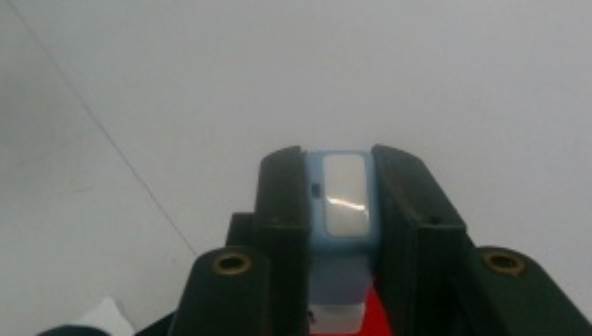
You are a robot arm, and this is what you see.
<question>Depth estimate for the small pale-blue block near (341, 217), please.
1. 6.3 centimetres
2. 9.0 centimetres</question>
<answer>2. 9.0 centimetres</answer>
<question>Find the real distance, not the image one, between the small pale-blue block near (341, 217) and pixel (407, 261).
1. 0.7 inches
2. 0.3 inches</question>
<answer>1. 0.7 inches</answer>
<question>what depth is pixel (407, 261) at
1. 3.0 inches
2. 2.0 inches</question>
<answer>1. 3.0 inches</answer>
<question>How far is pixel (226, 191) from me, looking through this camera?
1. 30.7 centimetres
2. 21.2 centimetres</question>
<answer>2. 21.2 centimetres</answer>
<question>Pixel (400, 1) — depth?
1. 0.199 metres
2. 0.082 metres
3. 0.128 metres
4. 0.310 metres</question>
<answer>4. 0.310 metres</answer>
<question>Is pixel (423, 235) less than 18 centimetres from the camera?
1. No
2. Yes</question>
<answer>2. Yes</answer>
